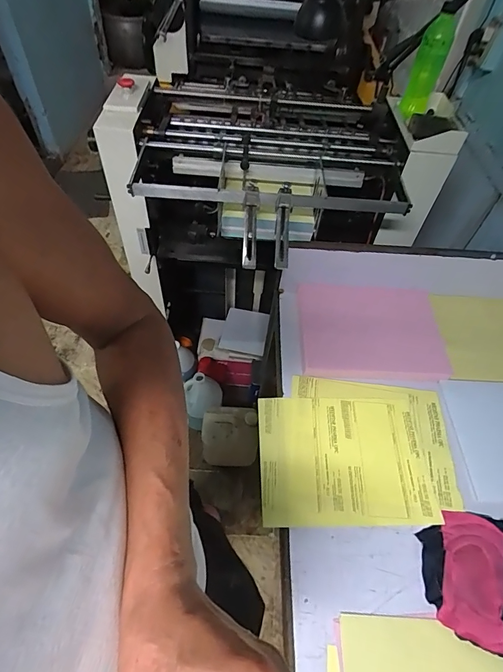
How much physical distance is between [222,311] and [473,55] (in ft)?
4.022

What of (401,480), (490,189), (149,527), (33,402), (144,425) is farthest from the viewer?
(490,189)

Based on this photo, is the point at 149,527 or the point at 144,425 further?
the point at 144,425

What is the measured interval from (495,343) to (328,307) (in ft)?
1.178

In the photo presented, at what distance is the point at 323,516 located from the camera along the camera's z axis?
0.572m

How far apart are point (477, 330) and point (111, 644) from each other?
815 mm

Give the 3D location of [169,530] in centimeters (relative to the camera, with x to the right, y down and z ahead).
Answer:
(-5.5, 13.0, 25.1)

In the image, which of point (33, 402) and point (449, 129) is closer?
point (33, 402)

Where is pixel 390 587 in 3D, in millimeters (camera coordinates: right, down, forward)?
(195, 351, 526)

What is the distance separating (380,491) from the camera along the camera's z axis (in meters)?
0.604

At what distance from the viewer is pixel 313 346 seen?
2.389 ft

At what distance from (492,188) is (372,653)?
1.286 meters

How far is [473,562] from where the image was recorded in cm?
54.2

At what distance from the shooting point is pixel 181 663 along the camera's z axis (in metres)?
0.194

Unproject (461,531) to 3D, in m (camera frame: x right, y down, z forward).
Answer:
(0.319, 0.296, 0.571)

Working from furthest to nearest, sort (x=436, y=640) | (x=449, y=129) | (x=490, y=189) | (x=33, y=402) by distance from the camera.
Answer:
(x=490, y=189) > (x=449, y=129) > (x=436, y=640) > (x=33, y=402)

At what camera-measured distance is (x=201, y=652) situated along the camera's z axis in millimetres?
196

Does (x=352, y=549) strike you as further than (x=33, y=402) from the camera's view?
Yes

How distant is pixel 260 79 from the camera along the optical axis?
131.1 cm

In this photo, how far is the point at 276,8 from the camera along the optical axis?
4.128ft

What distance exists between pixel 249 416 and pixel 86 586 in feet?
3.374

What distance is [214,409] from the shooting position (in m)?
1.265

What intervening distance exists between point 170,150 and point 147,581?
914 mm
